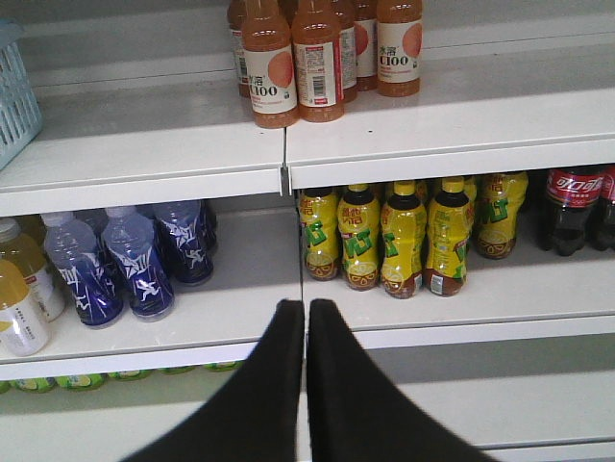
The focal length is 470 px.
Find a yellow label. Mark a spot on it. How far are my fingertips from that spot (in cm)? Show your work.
Where the fingertips would meet: pixel (306, 334), depth ≈ 12.0 cm
Yellow label: pixel (449, 228), depth ≈ 69.3 cm
Forward = object depth - fingertip depth = 69.3 - 12.0 = 57.3 cm
Right of the fingertips ≈ 20.8 cm
Down from the fingertips ≈ -1.1 cm
Total distance = sqrt(forward^2 + right^2 + down^2) = sqrt(57.3^2 + 20.8^2 + (-1.1)^2) = 61.0 cm
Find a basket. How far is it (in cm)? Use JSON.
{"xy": [20, 113], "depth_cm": 65.5}
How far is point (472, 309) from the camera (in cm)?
74.3
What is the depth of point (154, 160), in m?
0.603
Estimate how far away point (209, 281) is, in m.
0.856
